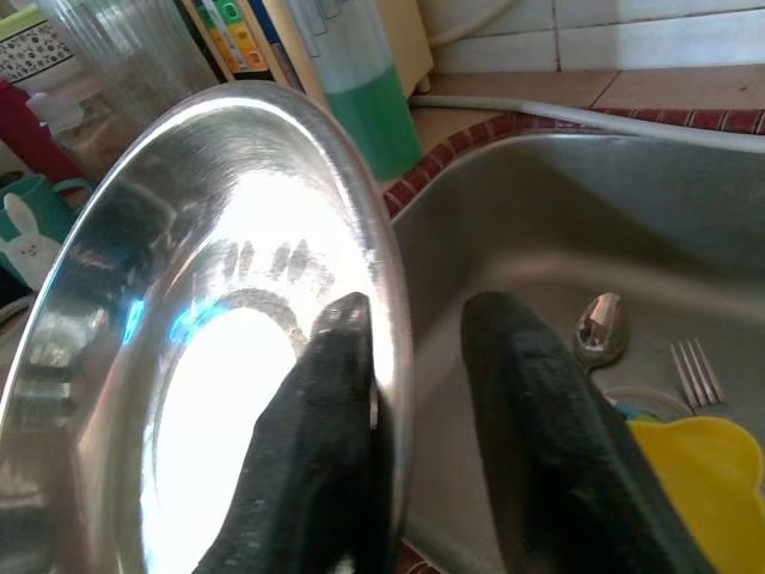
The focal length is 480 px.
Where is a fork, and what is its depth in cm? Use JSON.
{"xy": [699, 374], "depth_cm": 34.3}
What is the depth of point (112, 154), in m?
0.434
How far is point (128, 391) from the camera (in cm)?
18.7
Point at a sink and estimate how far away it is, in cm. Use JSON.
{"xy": [562, 256], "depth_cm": 43.2}
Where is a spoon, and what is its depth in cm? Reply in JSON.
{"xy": [600, 327], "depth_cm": 38.8}
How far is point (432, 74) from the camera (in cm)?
50.2
